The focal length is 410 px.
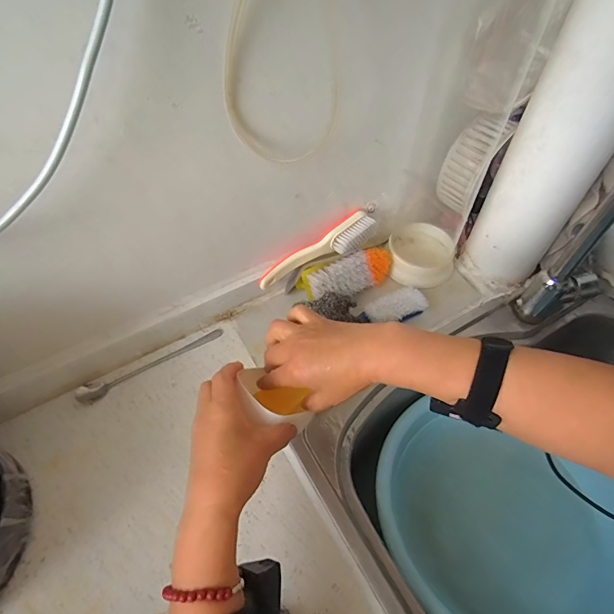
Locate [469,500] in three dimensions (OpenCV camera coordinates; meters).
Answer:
(0.233, 0.279, 0.587)

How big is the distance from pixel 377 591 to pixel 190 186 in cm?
46.0

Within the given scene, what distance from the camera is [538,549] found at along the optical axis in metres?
0.55

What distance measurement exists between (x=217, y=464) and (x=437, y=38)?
0.47 metres

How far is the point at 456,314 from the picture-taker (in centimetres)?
59.9

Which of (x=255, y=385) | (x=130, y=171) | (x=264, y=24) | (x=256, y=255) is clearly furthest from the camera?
(x=256, y=255)

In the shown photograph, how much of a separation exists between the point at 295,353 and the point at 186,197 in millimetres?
216

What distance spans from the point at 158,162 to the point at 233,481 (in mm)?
307

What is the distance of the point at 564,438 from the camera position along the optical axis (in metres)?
0.30

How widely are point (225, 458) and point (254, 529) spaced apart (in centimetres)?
16.9

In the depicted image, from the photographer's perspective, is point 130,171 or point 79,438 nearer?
point 130,171

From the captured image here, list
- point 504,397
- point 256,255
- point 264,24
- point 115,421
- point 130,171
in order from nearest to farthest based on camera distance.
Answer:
point 504,397 → point 264,24 → point 130,171 → point 115,421 → point 256,255

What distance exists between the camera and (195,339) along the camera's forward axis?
0.57m

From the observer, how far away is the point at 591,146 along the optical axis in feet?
1.51

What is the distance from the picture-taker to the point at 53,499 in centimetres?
45.6

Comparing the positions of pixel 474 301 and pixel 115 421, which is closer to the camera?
pixel 115 421

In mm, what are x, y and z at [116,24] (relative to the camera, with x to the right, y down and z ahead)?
(-148, -219, 317)

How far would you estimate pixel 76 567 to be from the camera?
16.44 inches

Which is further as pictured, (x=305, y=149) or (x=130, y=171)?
(x=305, y=149)

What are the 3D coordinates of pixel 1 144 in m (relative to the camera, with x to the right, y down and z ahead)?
(-0.245, -0.130, 0.327)

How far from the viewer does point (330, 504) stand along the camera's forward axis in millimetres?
448

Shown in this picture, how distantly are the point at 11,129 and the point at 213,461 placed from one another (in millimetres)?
309

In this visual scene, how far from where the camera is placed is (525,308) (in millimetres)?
591
